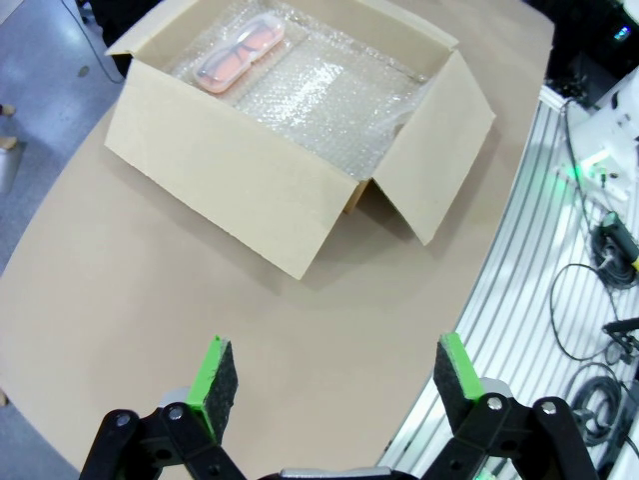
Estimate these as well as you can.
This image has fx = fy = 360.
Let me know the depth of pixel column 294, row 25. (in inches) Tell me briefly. Depth: 20.4 inches.
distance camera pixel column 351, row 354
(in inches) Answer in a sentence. Its depth is about 16.5 inches.
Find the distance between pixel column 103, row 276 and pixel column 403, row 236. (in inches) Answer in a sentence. I get 15.7 inches.
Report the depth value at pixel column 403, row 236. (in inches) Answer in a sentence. That's 18.0 inches.
